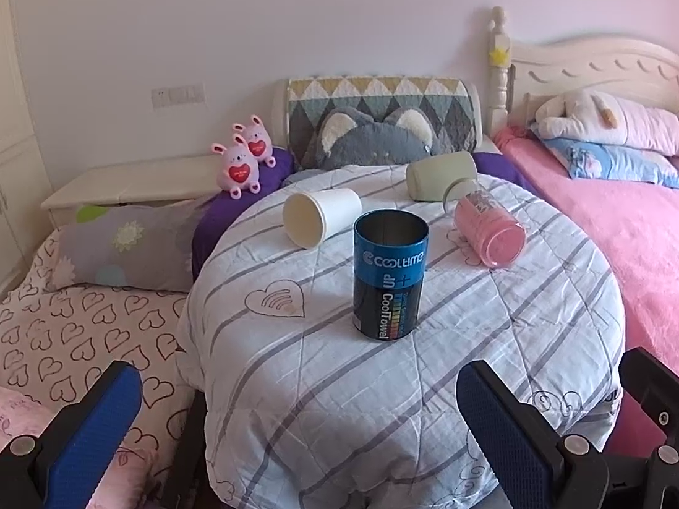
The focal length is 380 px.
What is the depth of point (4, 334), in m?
1.010
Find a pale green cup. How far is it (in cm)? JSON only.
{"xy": [439, 175], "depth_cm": 55.1}
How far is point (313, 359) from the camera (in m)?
0.344
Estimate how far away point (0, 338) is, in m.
0.990
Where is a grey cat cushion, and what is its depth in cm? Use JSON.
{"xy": [376, 141], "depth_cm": 113.1}
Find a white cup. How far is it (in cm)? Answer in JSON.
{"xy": [321, 217], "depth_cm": 46.2}
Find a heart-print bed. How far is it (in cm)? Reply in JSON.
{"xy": [70, 330], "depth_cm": 101.9}
